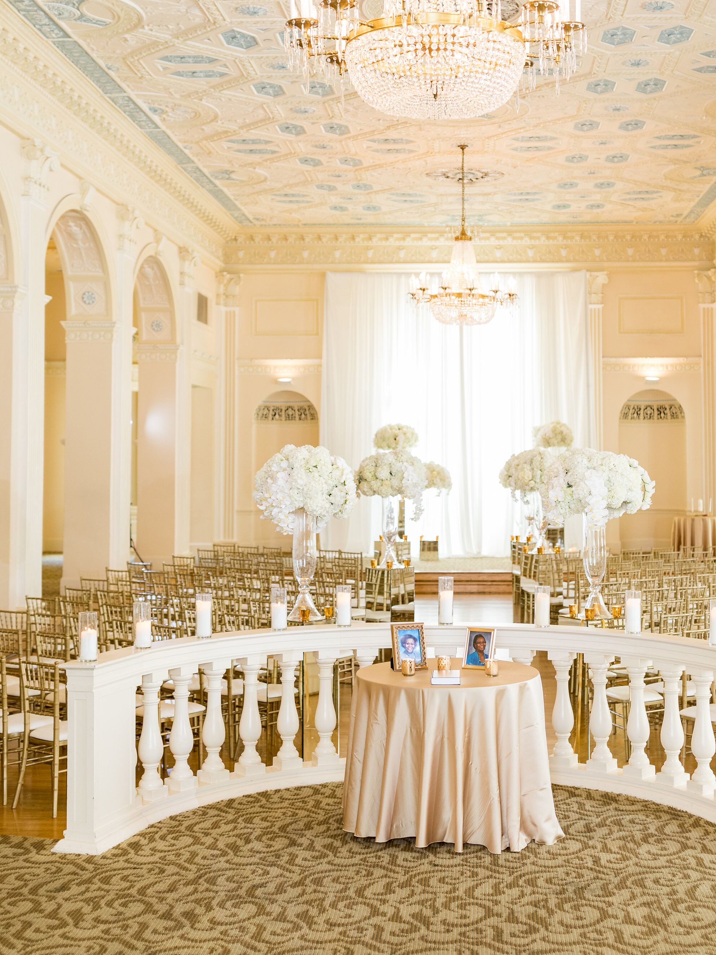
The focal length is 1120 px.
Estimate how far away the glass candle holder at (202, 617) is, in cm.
611.3
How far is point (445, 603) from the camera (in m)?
6.41
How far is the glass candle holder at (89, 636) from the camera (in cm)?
532.0
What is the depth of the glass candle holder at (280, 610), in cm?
647.3
